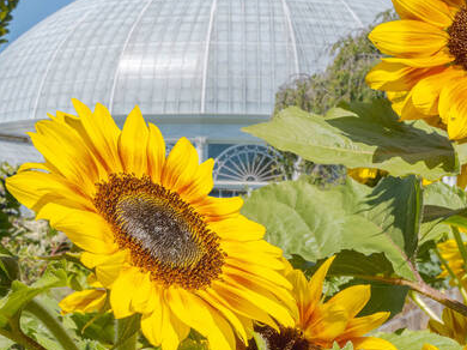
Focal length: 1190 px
Of the surface at (327, 218) and the surface at (236, 299), the one farther from the camera is the surface at (327, 218).
For the brown sunflower center @ (159, 231) versus the surface at (297, 193), the deeper object is the surface at (297, 193).
In camera coordinates, the surface at (401, 77) has a depth of 728 mm.
